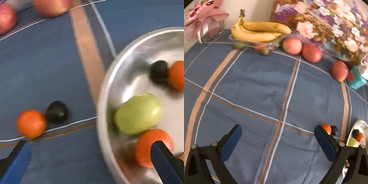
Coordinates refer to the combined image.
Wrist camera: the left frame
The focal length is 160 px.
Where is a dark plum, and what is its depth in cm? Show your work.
Position in the image: (57, 112)
Endpoints: (56, 100), (56, 123)
Size in the image = 123 - 100 = 23 px
Physical size ≈ 2.8 cm
Depth = focal length * physical size / size in the image = 160 * 2.8 / 23 = 19.5 cm
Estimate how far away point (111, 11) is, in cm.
25.1
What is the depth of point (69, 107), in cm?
20.0
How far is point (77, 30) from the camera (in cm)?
24.3
